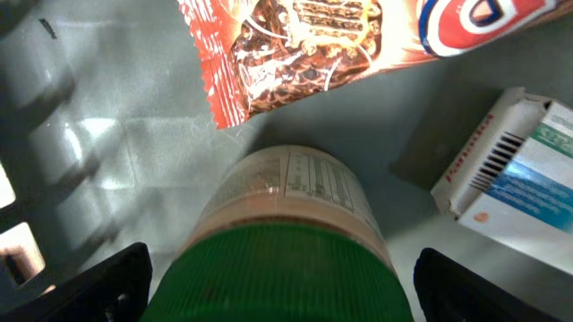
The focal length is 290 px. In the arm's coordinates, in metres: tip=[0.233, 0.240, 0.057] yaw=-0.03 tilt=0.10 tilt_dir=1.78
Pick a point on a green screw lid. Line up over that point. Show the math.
Green screw lid: pixel (267, 272)
Going straight down, the gripper lands at: (288, 202)
Offset right in the picture ≈ -0.003 m
Offset up in the picture ≈ 0.028 m, ignoring height (the point only appears below the landing spot because of the viewpoint)
Picture right, in the arm's axes = (cos(yaw), sin(yaw)) = (cos(-0.03), sin(-0.03)) = (1.000, -0.030)
Picture up, in the arm's axes = (-sin(yaw), cos(yaw)) = (0.030, 1.000)
Move = offset right × picture right + offset up × picture up = -0.003 × (1.000, -0.030) + 0.028 × (0.030, 1.000) = (-0.002, 0.028) m
New position = tip + move = (0.233, 0.240) + (-0.002, 0.028) = (0.231, 0.268) m
Distance to move = √((-0.002)² + 0.028²) = 0.028 m
Lined up before moving (within 0.02 m)? 0.028 ≥ 0.02, so no
